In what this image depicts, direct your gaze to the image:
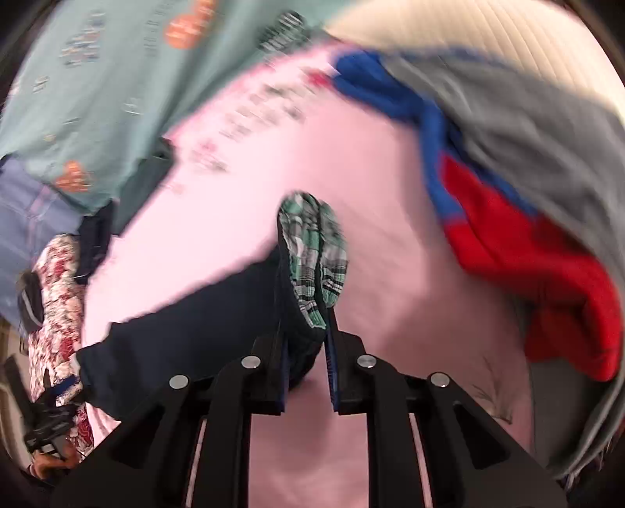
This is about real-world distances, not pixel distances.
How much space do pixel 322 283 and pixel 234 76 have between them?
0.611 metres

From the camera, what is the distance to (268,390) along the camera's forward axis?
0.223 feet

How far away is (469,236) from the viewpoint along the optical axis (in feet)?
0.446

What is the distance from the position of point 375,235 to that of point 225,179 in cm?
25.4

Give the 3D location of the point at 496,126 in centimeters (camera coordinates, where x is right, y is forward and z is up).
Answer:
(16.7, 14.2, 11.5)

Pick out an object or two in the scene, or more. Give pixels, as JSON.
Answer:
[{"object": "cream pillow", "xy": [488, 35]}, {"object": "pants", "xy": [203, 324]}]

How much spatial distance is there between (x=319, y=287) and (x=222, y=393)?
6.8cm

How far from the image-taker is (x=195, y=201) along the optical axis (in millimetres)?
353

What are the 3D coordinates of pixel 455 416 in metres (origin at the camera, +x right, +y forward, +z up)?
(0.042, 0.048, -0.046)

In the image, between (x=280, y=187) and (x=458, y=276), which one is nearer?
(x=458, y=276)

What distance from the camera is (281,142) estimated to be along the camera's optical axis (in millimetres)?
315

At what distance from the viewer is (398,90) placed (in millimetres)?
241

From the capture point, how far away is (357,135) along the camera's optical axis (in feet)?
0.854

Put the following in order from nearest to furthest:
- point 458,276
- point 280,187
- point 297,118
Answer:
point 458,276
point 280,187
point 297,118

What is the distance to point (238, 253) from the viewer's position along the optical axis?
0.258m

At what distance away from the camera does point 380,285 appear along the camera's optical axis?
0.557 ft

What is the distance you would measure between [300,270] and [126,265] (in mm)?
485

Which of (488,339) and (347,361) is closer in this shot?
(347,361)
